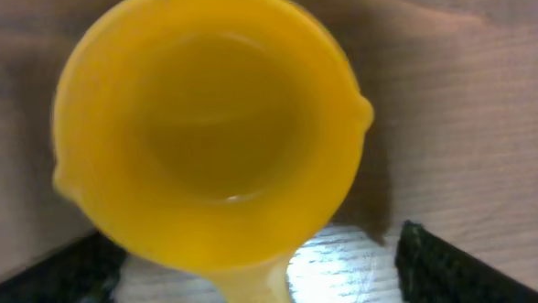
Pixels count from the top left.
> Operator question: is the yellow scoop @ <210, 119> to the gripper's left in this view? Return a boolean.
True
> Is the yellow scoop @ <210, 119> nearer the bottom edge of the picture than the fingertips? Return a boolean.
False.
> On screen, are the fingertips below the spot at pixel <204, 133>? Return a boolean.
True.
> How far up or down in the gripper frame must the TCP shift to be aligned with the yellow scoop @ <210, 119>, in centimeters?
It's 3.7cm up.
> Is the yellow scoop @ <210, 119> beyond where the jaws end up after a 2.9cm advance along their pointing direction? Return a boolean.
False
